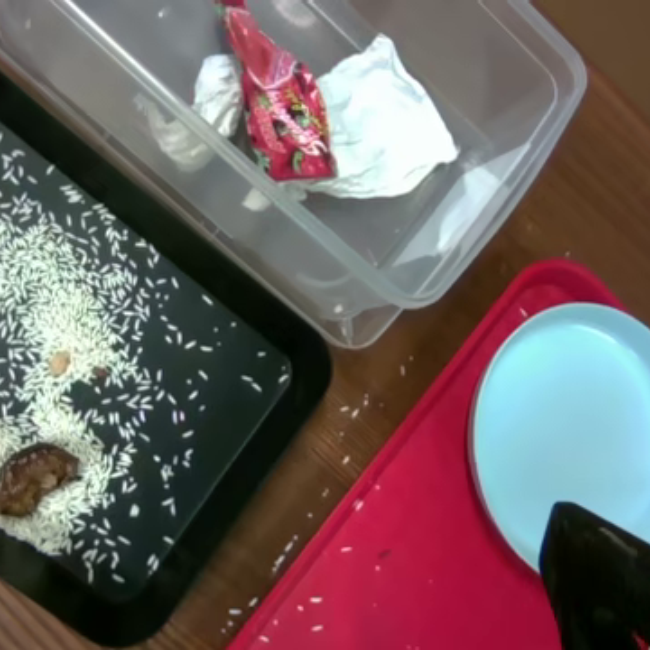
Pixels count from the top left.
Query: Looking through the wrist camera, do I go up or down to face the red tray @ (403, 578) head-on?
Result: Down in the wrist-cam view.
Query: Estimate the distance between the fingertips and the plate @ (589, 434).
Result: The plate @ (589, 434) is 37.9 centimeters away.
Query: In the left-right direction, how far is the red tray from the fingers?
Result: Approximately 8.5 centimeters right.
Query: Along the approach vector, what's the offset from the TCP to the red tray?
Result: Around 17.7 centimeters forward.
